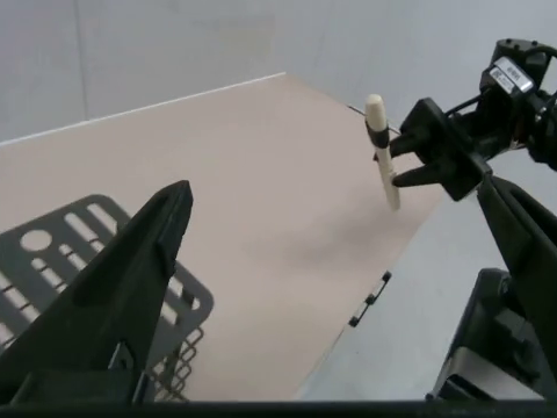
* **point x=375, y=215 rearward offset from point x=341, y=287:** 16.1 cm.
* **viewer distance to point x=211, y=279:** 52.0 cm.
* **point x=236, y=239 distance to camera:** 58.9 cm.
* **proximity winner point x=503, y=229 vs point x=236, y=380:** Point x=503, y=229.
